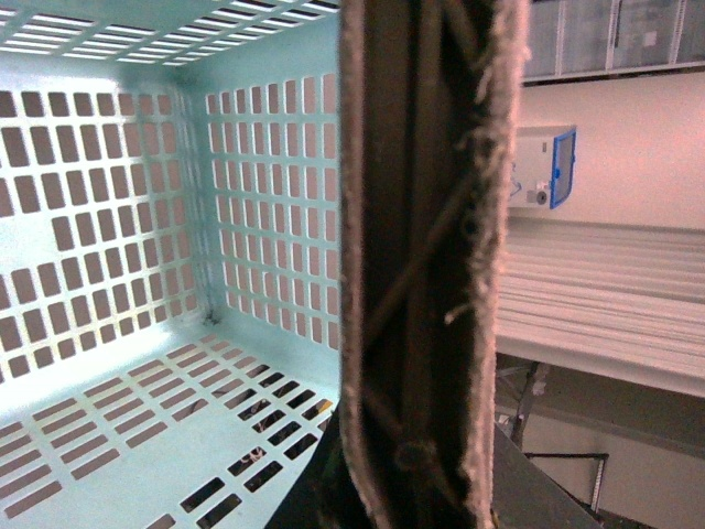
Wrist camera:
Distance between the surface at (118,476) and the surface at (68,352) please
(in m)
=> 0.097
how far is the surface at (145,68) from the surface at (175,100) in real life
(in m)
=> 0.029
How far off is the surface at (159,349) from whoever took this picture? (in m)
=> 0.338
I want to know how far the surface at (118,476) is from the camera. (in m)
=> 0.244
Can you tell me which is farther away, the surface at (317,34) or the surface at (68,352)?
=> surface at (68,352)
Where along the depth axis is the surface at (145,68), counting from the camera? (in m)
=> 0.288
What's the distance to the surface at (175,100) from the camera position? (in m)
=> 0.312
